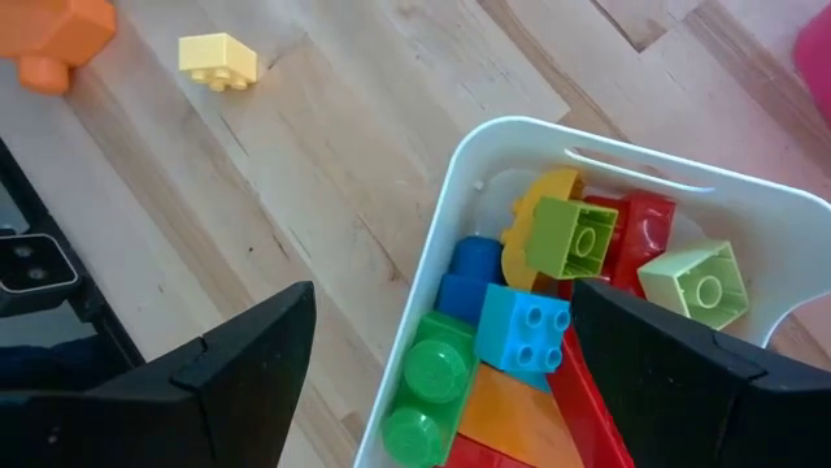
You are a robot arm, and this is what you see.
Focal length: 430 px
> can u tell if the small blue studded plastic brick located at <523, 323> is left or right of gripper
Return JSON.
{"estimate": "right"}
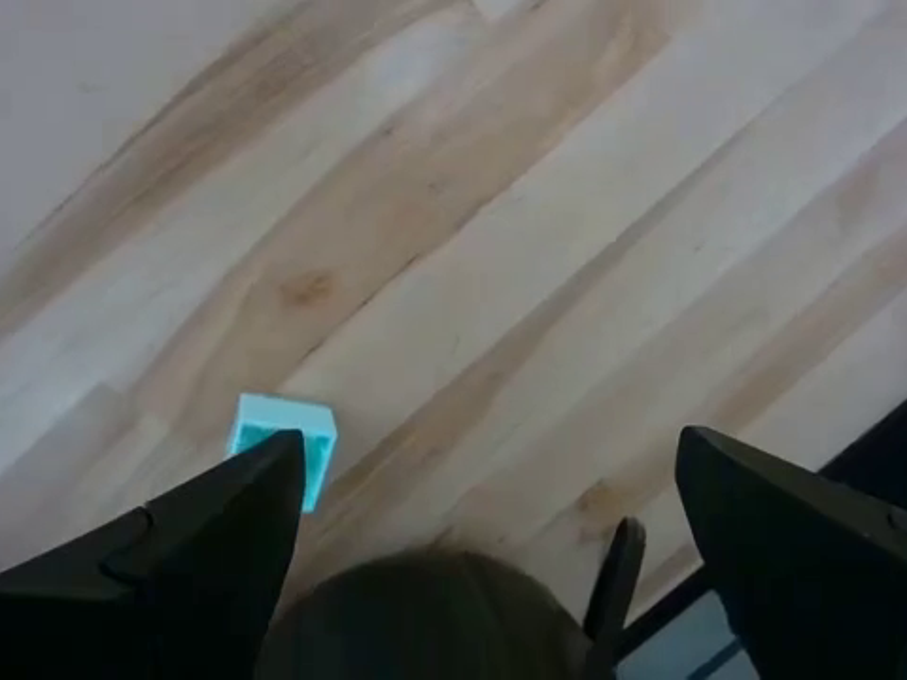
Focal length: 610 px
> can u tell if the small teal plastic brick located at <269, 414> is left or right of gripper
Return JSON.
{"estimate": "left"}
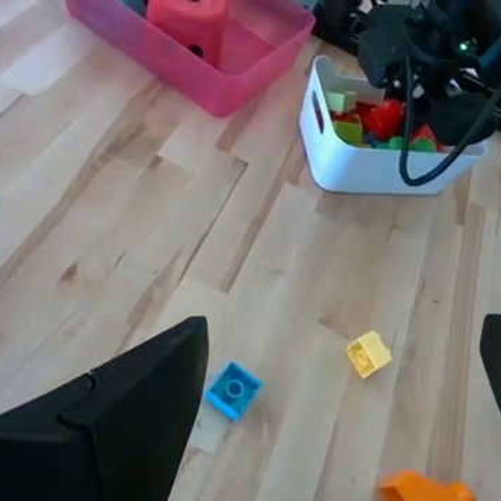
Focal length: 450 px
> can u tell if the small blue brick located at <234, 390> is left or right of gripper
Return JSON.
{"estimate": "left"}
